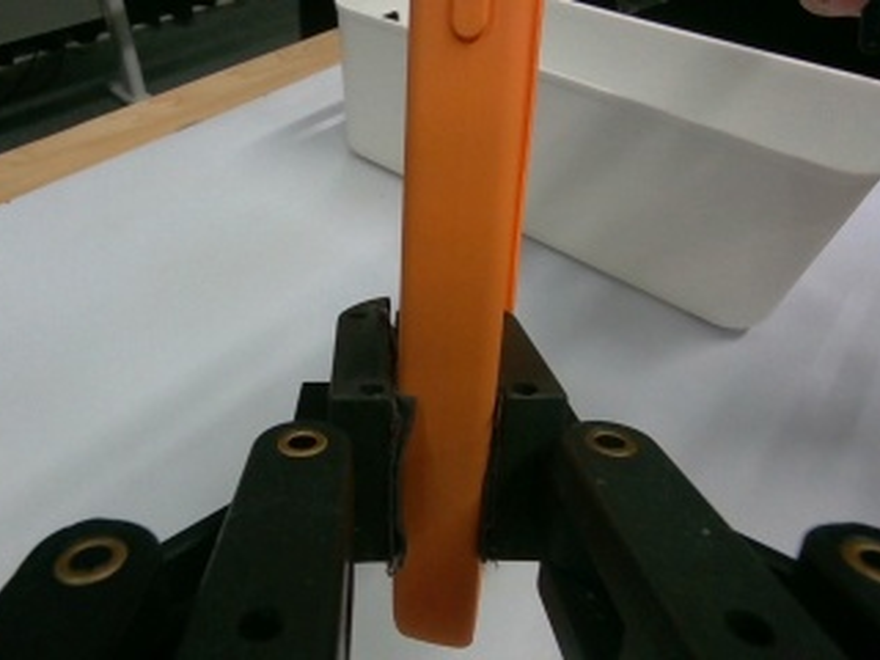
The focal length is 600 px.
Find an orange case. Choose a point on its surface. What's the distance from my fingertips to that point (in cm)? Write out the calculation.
Where the fingertips would meet: at (418, 340), depth: about 11.2 cm
Orange case: at (474, 34), depth: about 6.4 cm
Forward = object depth - fingertip depth = 6.4 - 11.2 = -4.8 cm
Right of the fingertips: about 0.2 cm
Down from the fingertips: about -3.4 cm
Straight-line distance = sqrt(forward^2 + right^2 + down^2) = sqrt((-4.8)^2 + 0.2^2 + (-3.4)^2) = 5.9 cm
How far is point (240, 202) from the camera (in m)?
0.36
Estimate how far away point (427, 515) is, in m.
0.09
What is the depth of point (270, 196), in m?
0.36
